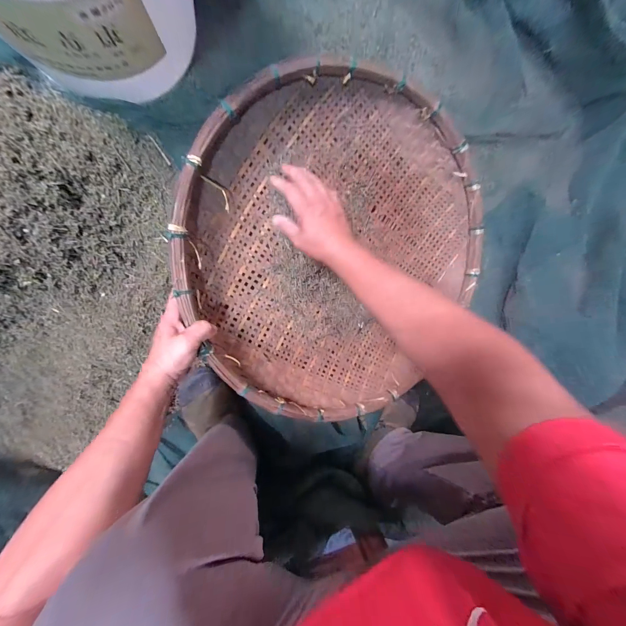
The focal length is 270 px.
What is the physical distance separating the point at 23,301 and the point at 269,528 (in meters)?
0.58

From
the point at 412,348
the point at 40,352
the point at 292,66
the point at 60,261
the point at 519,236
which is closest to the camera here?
the point at 412,348

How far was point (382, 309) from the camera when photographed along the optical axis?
306 millimetres

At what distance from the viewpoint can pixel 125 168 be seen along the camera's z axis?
0.41 m

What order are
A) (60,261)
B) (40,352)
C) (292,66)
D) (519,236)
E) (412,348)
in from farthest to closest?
1. (519,236)
2. (40,352)
3. (60,261)
4. (292,66)
5. (412,348)

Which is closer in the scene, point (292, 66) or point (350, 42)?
point (292, 66)

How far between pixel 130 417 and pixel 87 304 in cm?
22.5

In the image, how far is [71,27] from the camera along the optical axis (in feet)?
0.88

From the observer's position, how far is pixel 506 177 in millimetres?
587

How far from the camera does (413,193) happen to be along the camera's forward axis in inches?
20.85

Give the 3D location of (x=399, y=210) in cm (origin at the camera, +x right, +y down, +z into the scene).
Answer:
(17.1, -20.3, 53.4)

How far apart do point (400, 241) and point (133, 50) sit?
1.591 ft

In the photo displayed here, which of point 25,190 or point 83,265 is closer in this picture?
point 25,190

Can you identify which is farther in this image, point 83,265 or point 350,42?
point 350,42

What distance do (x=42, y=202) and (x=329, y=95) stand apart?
1.403 feet

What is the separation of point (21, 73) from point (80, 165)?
0.14 m

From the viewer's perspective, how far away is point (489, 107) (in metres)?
0.56

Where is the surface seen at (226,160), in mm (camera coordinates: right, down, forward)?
(-124, -218, 387)

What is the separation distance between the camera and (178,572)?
16.5cm

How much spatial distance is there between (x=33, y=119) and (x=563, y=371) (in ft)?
3.10

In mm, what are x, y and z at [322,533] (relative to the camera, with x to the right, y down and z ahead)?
(19, 466, 571)

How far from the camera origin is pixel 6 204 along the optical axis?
1.108 ft

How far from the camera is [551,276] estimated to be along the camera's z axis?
1.689 feet
